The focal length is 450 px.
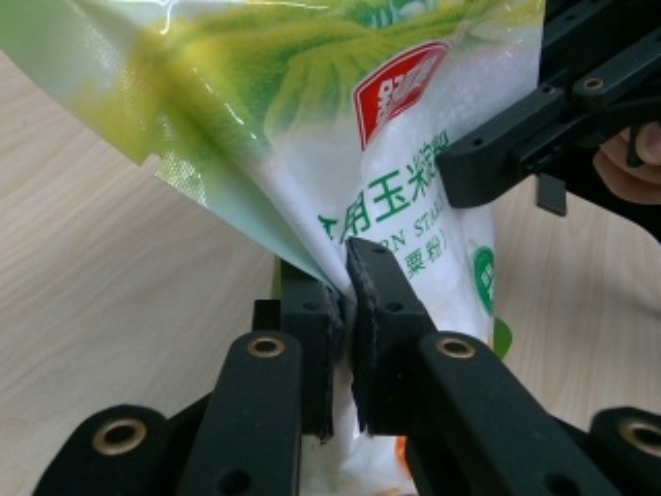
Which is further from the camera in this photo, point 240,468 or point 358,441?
point 358,441

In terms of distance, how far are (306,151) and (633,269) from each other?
0.979 feet

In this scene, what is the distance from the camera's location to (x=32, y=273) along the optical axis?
0.187 meters

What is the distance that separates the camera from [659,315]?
0.926ft

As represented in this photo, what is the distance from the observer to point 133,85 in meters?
0.073

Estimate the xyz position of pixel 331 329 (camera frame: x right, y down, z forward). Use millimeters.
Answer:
(0, 15, 83)

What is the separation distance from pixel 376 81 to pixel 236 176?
0.116 ft

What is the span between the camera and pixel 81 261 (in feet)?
0.648

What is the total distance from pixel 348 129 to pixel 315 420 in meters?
0.057

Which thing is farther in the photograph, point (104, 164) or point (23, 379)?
point (104, 164)

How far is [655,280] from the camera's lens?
0.305m

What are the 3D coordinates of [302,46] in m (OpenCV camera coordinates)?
(-0.005, -0.037, 0.081)

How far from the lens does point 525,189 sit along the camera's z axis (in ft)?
1.114

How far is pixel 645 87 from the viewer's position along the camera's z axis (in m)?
0.138

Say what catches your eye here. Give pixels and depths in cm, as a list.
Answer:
- corn-starch pouch [393,164]: 10.8 cm
- starch bag [393,133]: 10.5 cm

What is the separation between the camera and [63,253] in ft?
0.649

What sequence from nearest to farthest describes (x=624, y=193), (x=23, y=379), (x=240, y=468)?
1. (x=240, y=468)
2. (x=23, y=379)
3. (x=624, y=193)

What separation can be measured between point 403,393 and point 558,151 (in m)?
0.097
